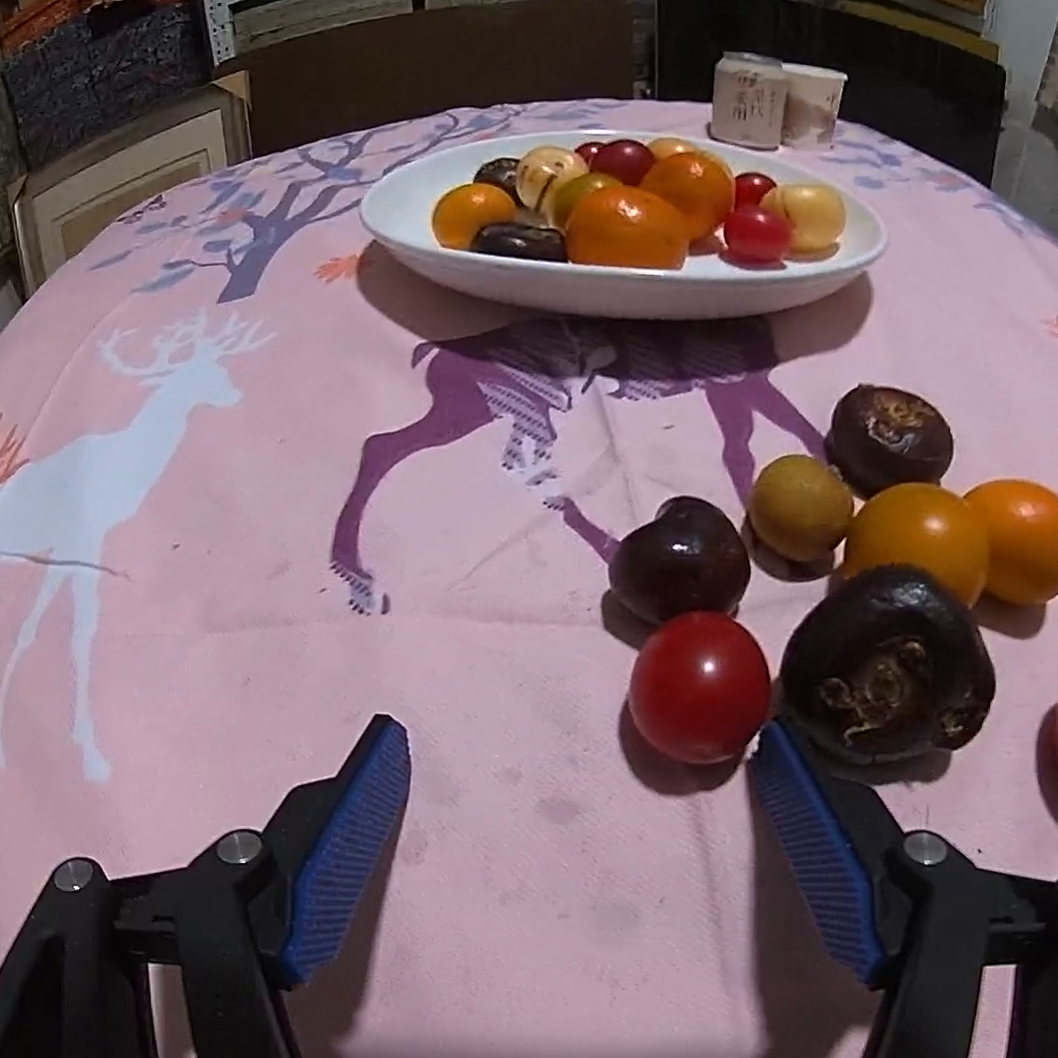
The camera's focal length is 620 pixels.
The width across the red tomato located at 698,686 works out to 1 in.
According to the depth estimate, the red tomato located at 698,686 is 4 in from the camera.
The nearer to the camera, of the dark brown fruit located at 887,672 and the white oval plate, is the dark brown fruit.
